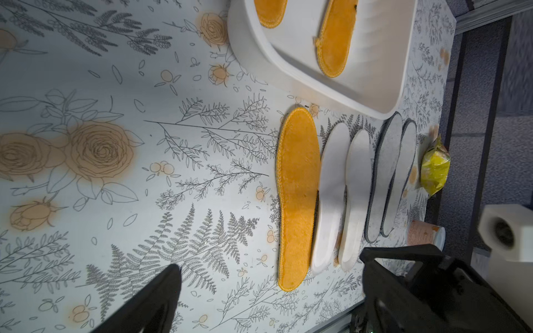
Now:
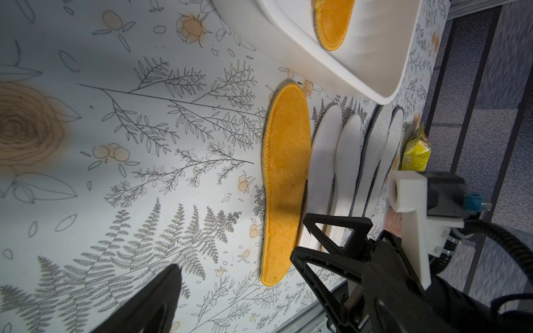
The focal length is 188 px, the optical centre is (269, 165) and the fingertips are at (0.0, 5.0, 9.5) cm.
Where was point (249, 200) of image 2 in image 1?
[265, 208]
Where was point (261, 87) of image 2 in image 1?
[273, 112]
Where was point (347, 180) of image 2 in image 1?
[360, 192]
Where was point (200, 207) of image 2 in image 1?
[225, 212]
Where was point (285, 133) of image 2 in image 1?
[295, 149]
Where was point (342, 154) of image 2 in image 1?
[352, 168]
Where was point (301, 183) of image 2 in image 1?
[313, 194]
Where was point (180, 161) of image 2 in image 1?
[209, 174]
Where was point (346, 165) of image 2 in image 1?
[358, 177]
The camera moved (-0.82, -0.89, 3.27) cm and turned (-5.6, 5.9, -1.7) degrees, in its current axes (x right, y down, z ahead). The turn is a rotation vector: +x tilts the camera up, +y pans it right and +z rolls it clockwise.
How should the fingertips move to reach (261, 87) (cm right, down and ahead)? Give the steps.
In image 1: (273, 112)
Lens distortion: small
Corrected for the turn = (273, 112) rotated by (5.6, -5.9, 1.7) degrees = (255, 91)
Parallax in x = 255 - 261 = -6 px, too small to triangulate
Estimated depth ≈ 19.0 cm
Right of the camera ≈ -0.8 cm
Down from the camera ≈ -7.4 cm
From the fingertips = (right, down, depth) - fingertips = (-0.8, -7.4, 19.0) - (0.0, 5.0, 9.5) = (-0.8, -12.4, 9.5) cm
Between the fingers? no
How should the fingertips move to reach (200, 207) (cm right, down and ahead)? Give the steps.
In image 1: (225, 212)
Lens distortion: small
Corrected for the turn = (225, 212) rotated by (5.6, -5.9, 1.7) degrees = (204, 192)
Parallax in y = 192 - 207 = -15 px
Pixels from centre = 192 - 165 = 27 px
Depth = (focal length · move down - pixels from centre · move ahead) / parallax = (188 · (-0.89) - 27 · 3.27) / (-15) = (-167.32 - 88.29) / (-15) = -255.61 / (-15) = 17.0 cm
Right of the camera ≈ -6.2 cm
Down from the camera ≈ 3.6 cm
From the fingertips = (right, down, depth) - fingertips = (-6.2, 3.6, 17.0) - (0.0, 5.0, 9.5) = (-6.2, -1.4, 7.5) cm
Between the fingers? no
